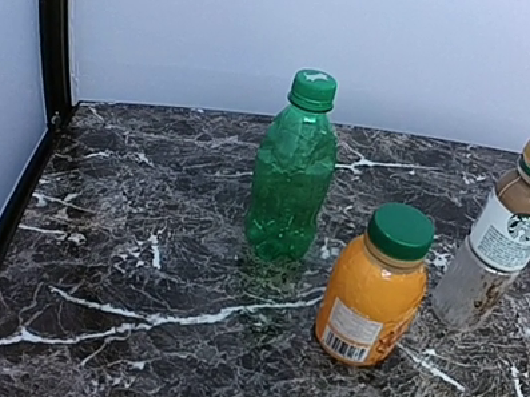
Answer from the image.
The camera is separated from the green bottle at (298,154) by 315mm.
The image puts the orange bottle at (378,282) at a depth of 274mm.
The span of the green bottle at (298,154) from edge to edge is 58mm.
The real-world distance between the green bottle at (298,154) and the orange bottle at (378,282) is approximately 106mm.
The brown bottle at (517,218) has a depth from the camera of 295mm.
